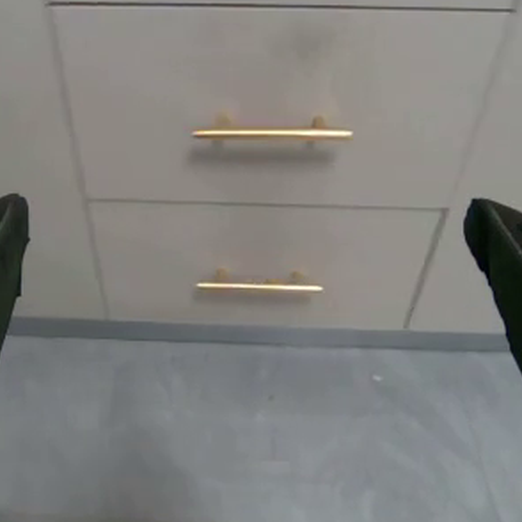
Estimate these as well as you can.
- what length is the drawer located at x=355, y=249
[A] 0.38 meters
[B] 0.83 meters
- A
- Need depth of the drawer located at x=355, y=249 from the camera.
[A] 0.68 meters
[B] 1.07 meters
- A
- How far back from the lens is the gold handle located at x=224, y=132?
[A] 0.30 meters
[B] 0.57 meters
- B
